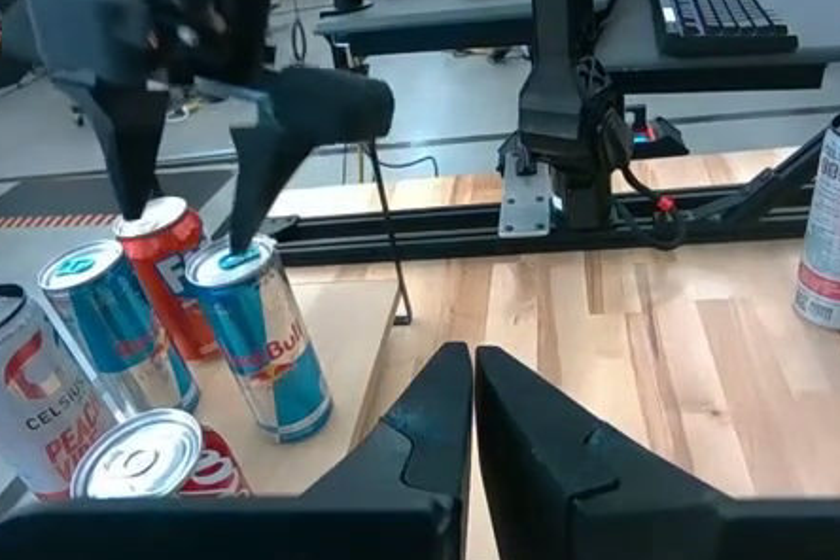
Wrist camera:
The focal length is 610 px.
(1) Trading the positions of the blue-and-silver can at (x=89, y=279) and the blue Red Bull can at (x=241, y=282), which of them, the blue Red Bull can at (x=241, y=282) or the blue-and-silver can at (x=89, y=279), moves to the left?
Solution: the blue Red Bull can
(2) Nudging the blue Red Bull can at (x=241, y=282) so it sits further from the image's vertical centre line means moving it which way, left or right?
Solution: left
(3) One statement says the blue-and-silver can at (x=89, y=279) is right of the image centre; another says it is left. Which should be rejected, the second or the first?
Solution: the first
